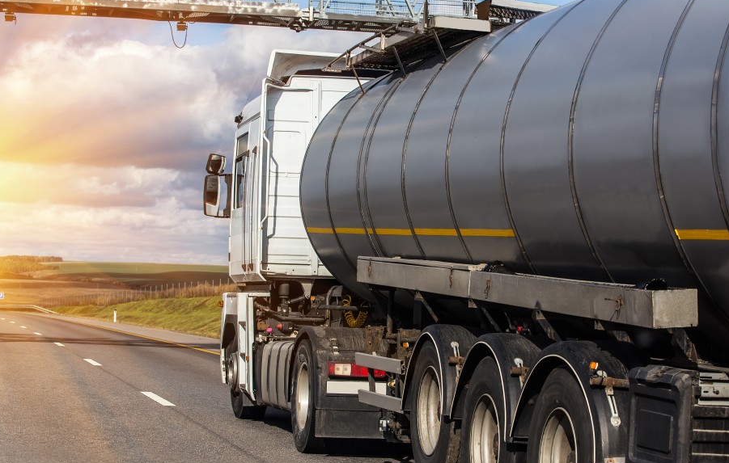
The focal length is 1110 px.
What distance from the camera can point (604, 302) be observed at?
6.07m

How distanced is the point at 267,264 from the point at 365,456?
3.18m

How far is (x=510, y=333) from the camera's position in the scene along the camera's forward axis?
7.60m

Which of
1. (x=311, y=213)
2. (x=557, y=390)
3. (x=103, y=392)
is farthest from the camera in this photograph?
(x=103, y=392)

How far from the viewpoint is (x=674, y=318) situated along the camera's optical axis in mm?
5549

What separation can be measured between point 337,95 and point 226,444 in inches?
175

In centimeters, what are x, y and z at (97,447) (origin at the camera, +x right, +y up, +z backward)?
(-265, -215, -1109)

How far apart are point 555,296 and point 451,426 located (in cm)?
190

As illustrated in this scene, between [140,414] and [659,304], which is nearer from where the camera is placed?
[659,304]

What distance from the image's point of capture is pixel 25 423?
12.9 meters

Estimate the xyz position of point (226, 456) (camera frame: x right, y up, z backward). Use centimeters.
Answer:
(-132, -216, -1071)

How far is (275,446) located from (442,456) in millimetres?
3601

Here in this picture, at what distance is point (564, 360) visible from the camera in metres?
6.18

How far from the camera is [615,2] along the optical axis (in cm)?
682

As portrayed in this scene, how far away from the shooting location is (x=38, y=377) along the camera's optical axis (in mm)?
19635

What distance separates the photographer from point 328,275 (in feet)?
43.3

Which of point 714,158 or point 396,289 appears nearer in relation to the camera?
point 714,158

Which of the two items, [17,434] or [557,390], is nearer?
[557,390]

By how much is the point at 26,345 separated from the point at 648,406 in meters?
27.3

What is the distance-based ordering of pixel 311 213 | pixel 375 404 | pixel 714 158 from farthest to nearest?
pixel 311 213
pixel 375 404
pixel 714 158

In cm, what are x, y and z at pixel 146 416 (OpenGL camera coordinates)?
(-270, -230, -1382)

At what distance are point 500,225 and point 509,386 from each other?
110 cm

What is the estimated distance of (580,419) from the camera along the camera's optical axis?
593 centimetres
